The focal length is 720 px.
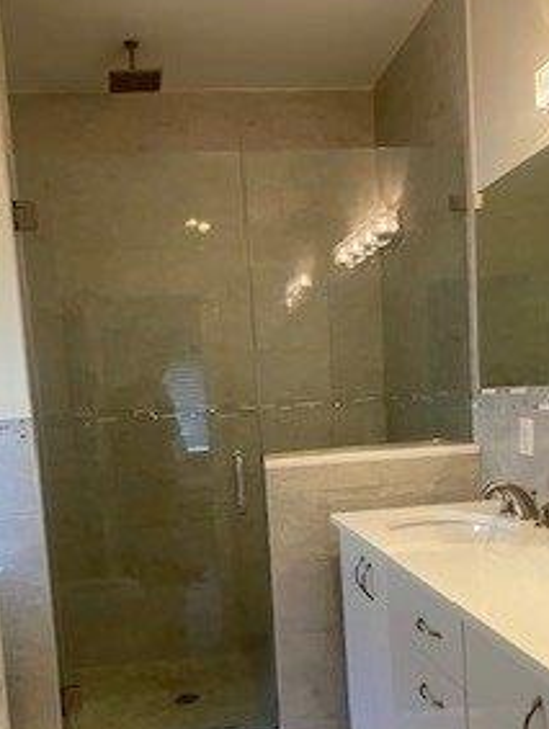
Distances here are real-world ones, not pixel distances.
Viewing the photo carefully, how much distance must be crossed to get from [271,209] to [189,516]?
126cm

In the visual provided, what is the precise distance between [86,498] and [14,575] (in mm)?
539

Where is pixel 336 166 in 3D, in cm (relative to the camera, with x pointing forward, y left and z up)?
(298, -23, 75)

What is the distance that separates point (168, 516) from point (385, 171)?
1.61 meters

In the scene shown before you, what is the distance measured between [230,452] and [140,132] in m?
1.44

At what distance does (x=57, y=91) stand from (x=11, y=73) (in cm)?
22

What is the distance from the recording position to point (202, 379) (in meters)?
2.81

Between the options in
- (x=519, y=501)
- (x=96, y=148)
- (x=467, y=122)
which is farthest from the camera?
(x=96, y=148)

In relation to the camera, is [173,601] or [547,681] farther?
[173,601]

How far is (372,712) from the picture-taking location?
1931mm

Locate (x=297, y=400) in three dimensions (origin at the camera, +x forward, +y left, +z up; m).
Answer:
(2.88, -0.09, -0.16)

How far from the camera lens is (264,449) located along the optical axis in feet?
9.03

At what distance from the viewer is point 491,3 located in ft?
7.63

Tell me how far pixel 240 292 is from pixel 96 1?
107 centimetres

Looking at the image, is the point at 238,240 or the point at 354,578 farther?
the point at 238,240

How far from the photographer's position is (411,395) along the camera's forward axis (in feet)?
9.51

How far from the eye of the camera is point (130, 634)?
9.06 ft

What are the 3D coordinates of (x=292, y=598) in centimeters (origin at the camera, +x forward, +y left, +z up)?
(234, -6, -80)

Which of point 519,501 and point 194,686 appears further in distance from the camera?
point 194,686

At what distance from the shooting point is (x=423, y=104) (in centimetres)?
285

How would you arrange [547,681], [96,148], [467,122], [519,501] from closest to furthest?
[547,681], [519,501], [467,122], [96,148]

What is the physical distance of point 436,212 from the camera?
8.86 ft

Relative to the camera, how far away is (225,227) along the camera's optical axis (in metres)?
2.90
